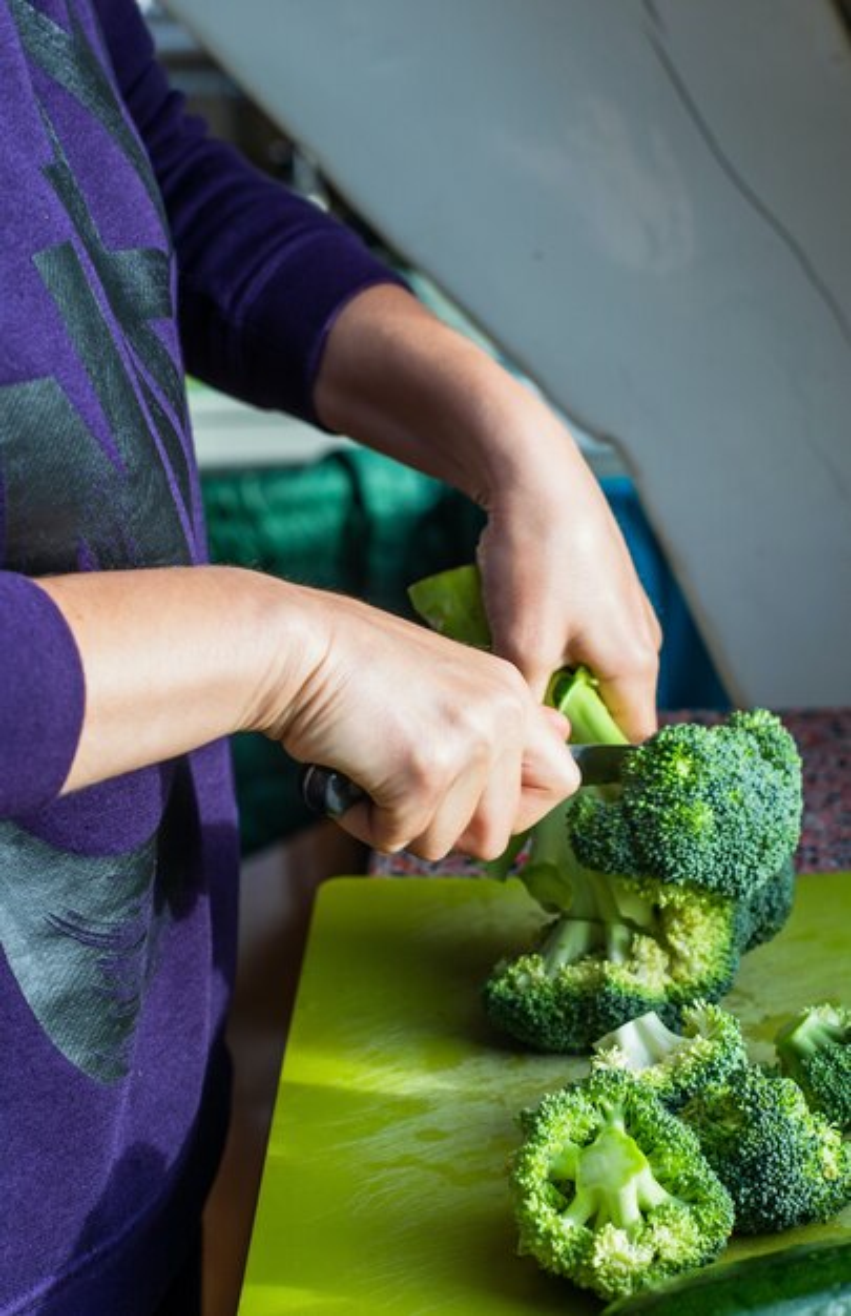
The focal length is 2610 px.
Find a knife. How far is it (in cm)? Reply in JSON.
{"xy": [349, 795], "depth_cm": 85.8}
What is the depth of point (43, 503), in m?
0.829
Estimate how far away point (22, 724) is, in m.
0.726
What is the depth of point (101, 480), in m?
0.849
